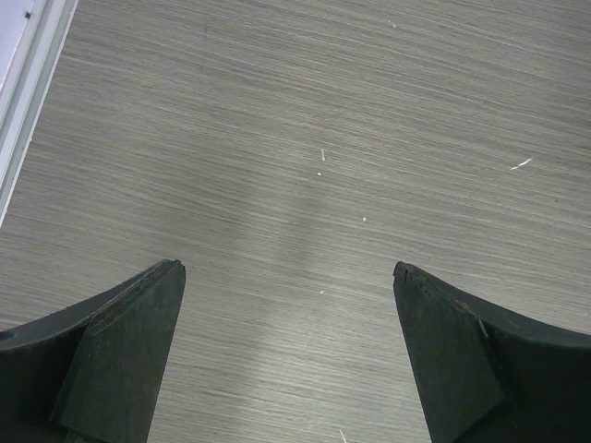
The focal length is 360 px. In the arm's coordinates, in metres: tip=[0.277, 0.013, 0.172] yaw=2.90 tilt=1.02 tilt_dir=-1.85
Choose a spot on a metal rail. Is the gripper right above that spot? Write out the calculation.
Metal rail: at (32, 88)
Going straight down, the gripper lands at: (277, 271)
Error right in the picture ≈ -0.214 m
Error up in the picture ≈ 0.157 m
Picture right, in the arm's axes = (cos(yaw), sin(yaw)) = (cos(2.90), sin(2.90)) = (-0.971, 0.239)
Picture up, in the arm's axes = (-sin(yaw), cos(yaw)) = (-0.239, -0.971)
Move = error right × picture right + error up × picture up = -0.214 × (-0.971, 0.239) + 0.157 × (-0.239, -0.971) = (0.170, -0.204) m
New position = tip + move = (0.277, 0.013) + (0.170, -0.204) = (0.447, -0.191) m
Distance to move = √(0.170² + (-0.204)²) = 0.266 m
Lined up (within 0.02 m)? 0.266 ≥ 0.02, so no
